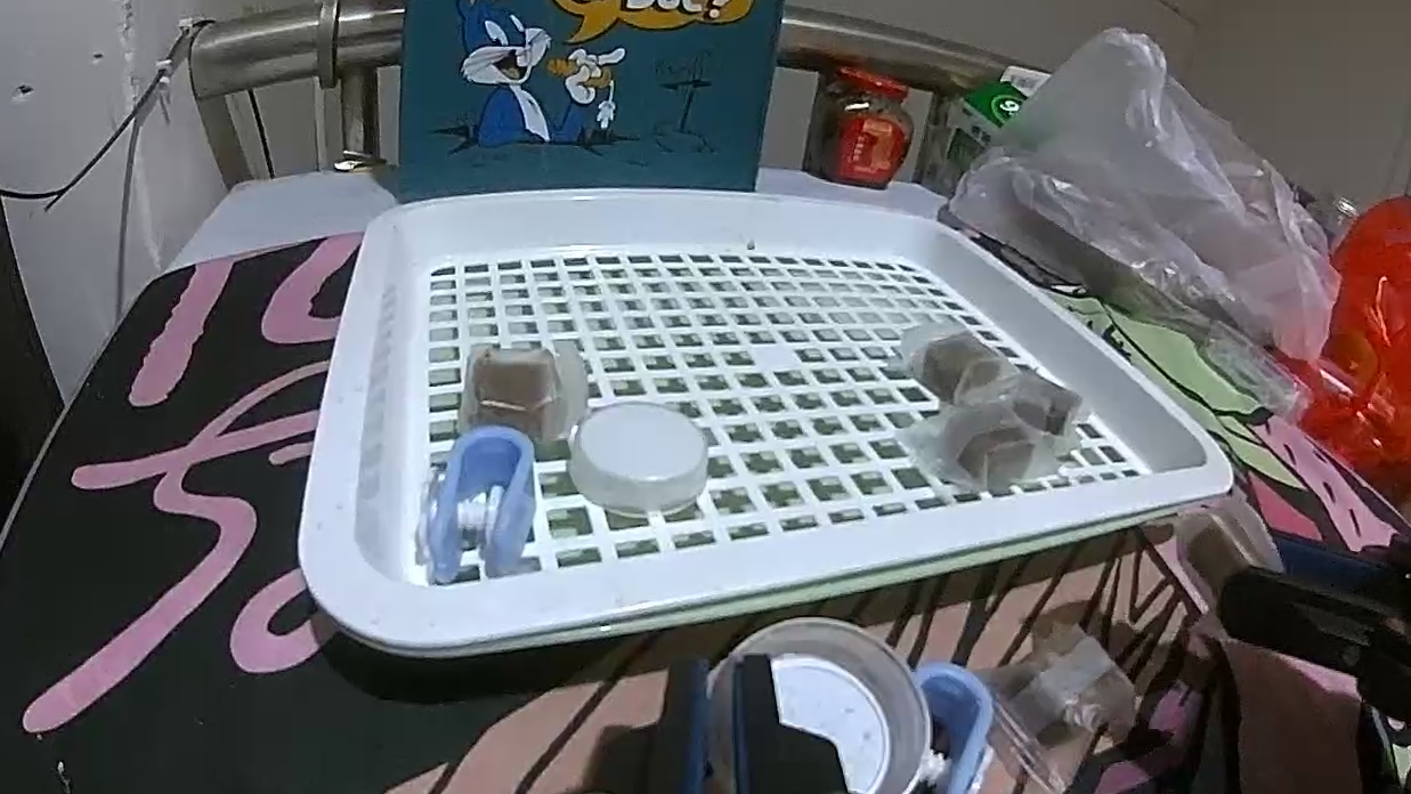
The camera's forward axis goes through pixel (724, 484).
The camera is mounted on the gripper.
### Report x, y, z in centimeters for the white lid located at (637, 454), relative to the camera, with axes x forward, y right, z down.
19.4, -2.4, -1.0

